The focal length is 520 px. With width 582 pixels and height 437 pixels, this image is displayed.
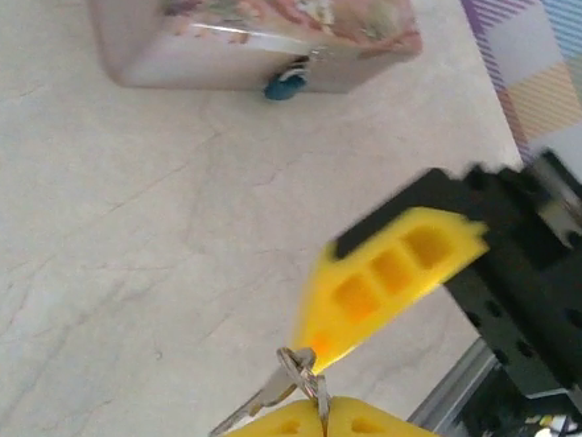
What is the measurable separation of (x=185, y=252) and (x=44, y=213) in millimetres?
88

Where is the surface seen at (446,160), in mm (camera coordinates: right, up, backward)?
(177, 66, -581)

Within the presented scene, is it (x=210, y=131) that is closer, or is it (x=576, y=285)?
(x=576, y=285)

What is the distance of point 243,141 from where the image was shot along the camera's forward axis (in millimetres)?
398

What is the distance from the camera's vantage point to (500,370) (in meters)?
0.524

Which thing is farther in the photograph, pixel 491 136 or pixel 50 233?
pixel 491 136

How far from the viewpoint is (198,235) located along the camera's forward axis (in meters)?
0.354

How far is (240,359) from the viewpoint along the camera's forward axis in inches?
13.81

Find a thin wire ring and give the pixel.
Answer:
[298, 370]

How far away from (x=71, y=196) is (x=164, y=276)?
0.237 ft

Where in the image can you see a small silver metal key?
(247, 407)

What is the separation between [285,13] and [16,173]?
186 millimetres

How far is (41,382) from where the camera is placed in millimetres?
273

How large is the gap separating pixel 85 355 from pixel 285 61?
0.227m

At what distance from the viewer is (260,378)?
357 mm

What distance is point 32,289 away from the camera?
11.07 inches

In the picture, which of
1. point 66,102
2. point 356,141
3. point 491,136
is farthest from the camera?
point 491,136

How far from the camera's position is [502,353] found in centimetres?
17.3

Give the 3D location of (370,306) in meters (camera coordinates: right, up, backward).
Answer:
(0.020, -0.023, -0.130)
